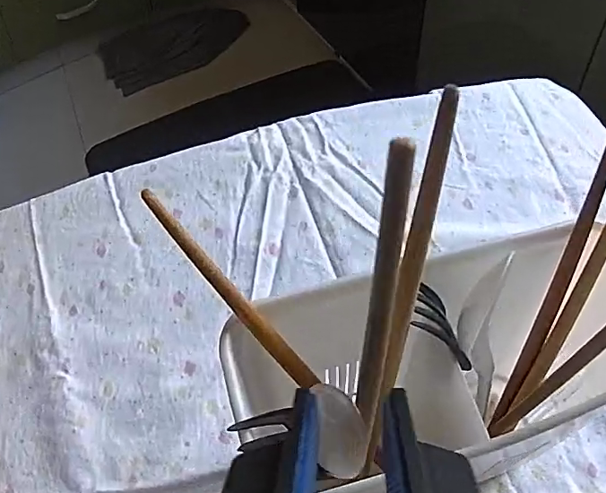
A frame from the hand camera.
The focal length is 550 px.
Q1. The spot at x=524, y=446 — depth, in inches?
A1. ~6.3 inches

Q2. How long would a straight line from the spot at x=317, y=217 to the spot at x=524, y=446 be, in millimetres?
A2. ~248 millimetres

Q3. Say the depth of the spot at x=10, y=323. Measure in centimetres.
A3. ~34.6 centimetres

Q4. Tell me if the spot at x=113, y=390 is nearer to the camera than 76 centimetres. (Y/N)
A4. Y

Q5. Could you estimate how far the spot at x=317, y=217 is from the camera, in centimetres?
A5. ~38.4 centimetres

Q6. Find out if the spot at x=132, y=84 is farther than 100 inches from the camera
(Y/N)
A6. N

